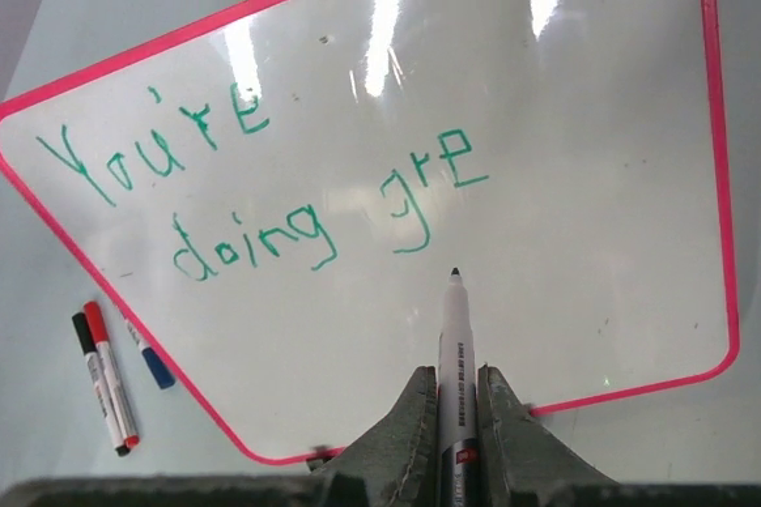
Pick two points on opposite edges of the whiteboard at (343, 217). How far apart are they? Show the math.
Actual size ~ 35.3 cm
Endpoints: (85, 267), (724, 144)
Size in the image = sqrt((724 - 85)**2 + (267 - 144)**2) = 651 px
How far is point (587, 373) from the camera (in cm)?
35.9
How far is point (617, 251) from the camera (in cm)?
30.6
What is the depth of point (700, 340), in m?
0.340
